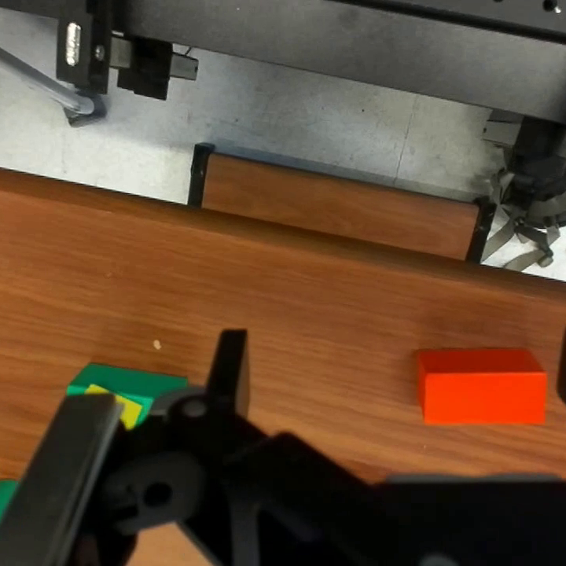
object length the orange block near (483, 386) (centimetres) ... 6.6
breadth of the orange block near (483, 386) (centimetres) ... 4.0
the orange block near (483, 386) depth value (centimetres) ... 30.5
